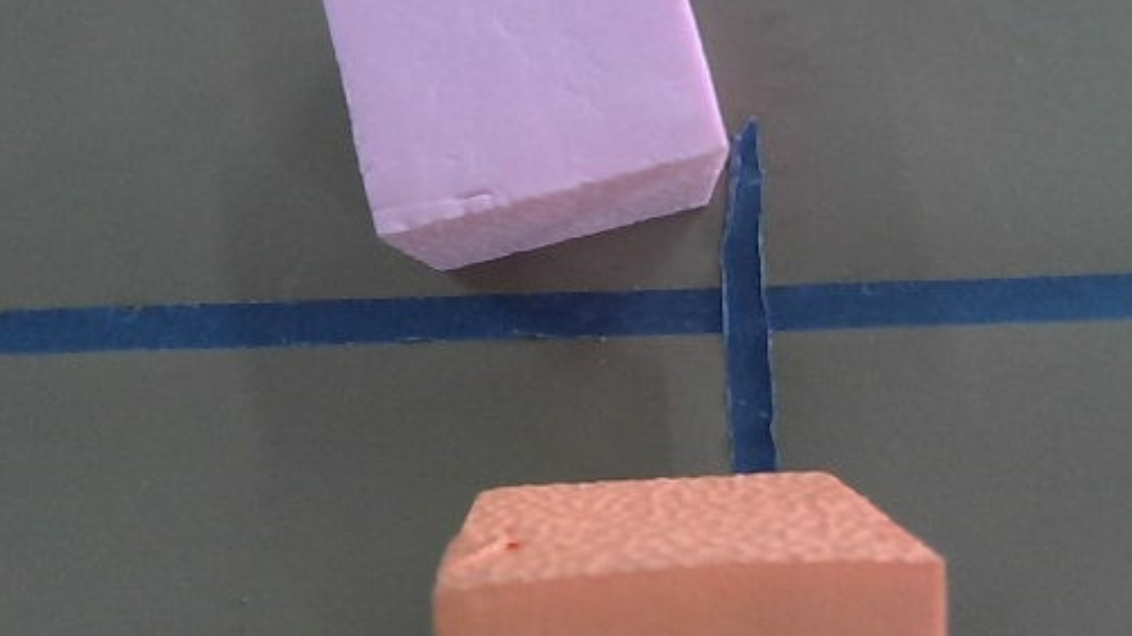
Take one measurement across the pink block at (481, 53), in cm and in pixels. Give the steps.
True span ≈ 5.8 cm
Opposite edges: (346, 87), (688, 2)
Span in pixels = √((688 - 346)² + (87 - 2)²) = 352 px
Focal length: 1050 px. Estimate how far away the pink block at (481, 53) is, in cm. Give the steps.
Depth = focal length · true span / span in pixels = 1050 · 5.8 / 352 = 17.3 cm
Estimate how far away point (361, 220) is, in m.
0.228
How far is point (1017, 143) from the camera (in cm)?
22.9
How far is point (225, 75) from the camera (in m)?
0.233
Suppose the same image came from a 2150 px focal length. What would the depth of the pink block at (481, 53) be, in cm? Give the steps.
Depth = focal length · true span / span in pixels = 2150 · 5.8 / 352 = 35.4 cm
